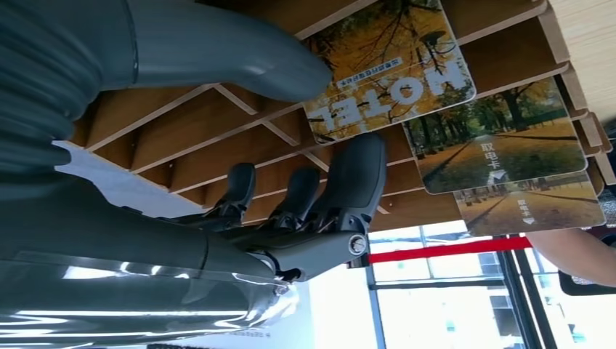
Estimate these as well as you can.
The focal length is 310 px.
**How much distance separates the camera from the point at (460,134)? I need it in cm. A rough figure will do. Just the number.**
7

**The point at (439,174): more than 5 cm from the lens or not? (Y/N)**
Y

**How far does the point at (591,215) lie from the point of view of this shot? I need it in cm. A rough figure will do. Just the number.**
7

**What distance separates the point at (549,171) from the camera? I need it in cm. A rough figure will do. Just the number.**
6

